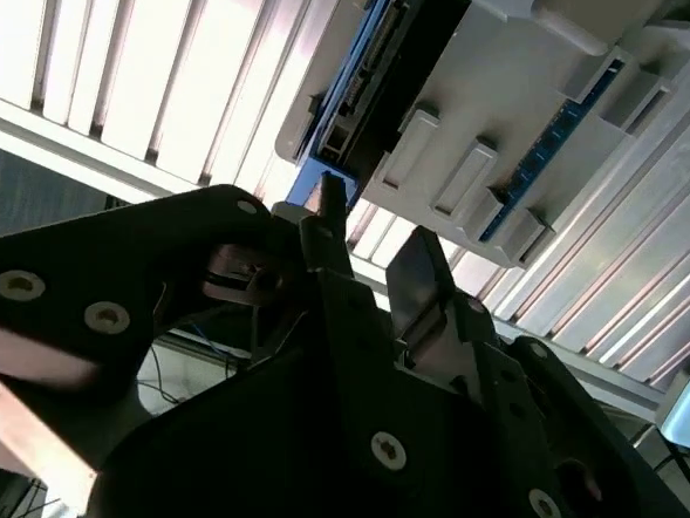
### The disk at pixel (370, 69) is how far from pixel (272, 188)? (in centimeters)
It's about 19.5 centimeters.

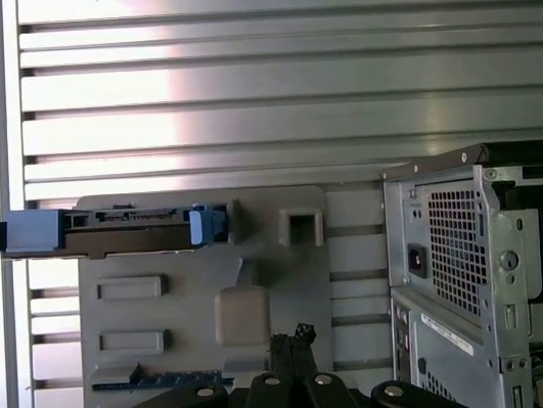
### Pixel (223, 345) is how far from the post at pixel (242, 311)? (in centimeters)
It's about 2.1 centimeters.

